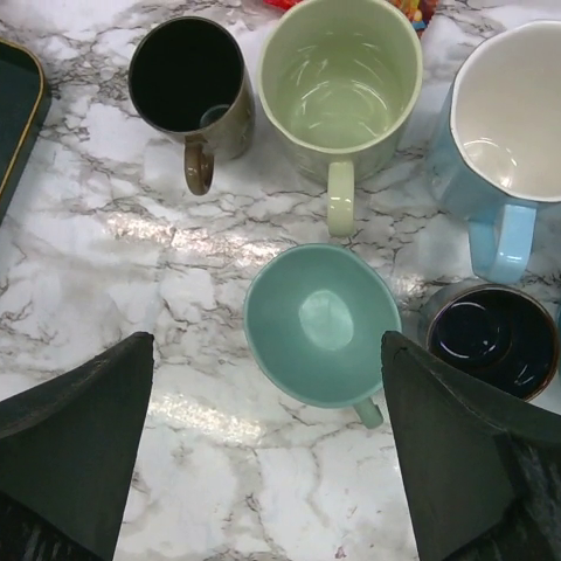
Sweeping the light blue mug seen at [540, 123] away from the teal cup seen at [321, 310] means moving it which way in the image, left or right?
right
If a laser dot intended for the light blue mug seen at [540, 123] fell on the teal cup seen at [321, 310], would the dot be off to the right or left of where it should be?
left
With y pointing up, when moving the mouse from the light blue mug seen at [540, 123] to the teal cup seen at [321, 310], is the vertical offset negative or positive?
negative
